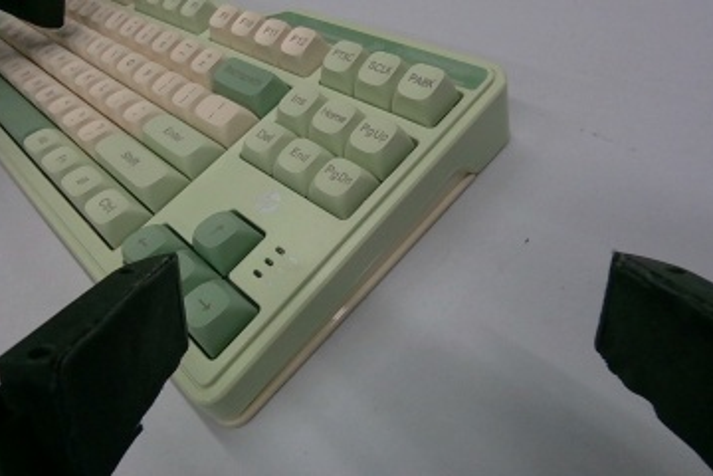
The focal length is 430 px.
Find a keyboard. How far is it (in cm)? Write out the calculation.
Pixel: (228, 135)
Edges: (68, 249), (350, 24)
Size in the image = √((350 - 68)² + (249 - 24)²) = 361 px
Real size ≈ 15.0 cm
Depth = focal length × real size / size in the image = 430 × 15.0 / 361 = 17.9 cm
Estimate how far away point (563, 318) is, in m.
0.131
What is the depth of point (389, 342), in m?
0.138
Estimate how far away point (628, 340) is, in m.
0.079
